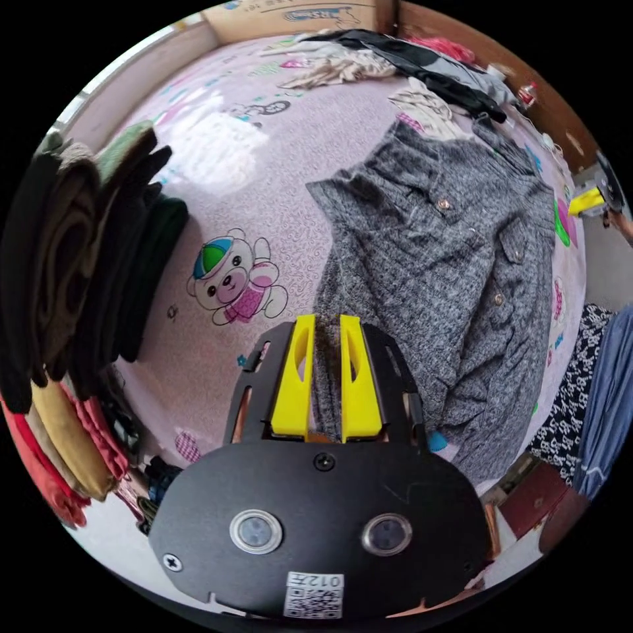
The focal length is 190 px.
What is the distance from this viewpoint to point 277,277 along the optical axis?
20.5cm

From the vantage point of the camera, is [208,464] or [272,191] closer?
[208,464]

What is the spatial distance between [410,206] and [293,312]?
0.596 ft

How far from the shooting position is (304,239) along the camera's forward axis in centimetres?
20.1

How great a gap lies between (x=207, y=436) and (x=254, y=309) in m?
0.213

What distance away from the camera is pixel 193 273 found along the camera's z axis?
0.216m

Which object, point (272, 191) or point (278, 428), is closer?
point (278, 428)

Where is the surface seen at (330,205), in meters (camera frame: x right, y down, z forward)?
(0.010, -0.128, 0.182)

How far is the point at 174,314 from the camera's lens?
0.220m

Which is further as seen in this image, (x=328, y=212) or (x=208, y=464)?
(x=328, y=212)

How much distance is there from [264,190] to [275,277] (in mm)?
123

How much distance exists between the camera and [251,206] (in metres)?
0.205

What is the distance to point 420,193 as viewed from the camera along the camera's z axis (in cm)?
17.2

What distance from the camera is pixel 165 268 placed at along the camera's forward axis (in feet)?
0.720

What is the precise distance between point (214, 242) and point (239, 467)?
0.254 m

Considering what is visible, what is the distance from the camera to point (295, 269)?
20.3cm

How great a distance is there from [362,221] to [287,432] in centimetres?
19.6

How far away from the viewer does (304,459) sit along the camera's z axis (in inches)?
1.86

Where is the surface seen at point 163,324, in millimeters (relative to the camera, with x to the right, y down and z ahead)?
(-239, 6, 223)

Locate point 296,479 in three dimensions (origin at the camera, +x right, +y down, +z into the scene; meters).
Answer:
(-0.007, 0.046, 0.042)

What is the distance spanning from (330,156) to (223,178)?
159 mm
